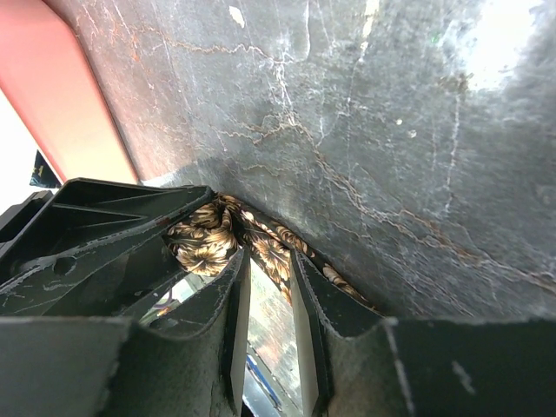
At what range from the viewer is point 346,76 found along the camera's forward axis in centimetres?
8.1

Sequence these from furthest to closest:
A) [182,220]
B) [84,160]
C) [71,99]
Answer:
[84,160] → [71,99] → [182,220]

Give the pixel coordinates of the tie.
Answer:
(204, 244)

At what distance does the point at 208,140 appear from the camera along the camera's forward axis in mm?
178

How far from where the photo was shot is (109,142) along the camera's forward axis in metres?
0.41

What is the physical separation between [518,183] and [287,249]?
102 mm

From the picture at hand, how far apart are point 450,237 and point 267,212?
93 mm

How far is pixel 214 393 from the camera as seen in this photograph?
0.07 meters

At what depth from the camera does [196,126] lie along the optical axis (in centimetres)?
18.1

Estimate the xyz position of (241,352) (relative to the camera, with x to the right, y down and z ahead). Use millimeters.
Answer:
(-12, 50, 118)

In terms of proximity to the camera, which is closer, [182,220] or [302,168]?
[302,168]

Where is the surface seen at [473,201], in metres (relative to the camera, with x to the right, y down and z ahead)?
(0.041, -0.002, 0.069)

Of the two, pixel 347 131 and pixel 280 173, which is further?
pixel 280 173

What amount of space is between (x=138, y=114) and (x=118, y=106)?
0.07m

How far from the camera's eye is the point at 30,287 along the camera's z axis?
0.443ft

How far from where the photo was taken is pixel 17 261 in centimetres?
14.6

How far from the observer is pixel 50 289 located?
0.14m

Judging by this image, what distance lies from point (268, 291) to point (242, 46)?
0.510 feet
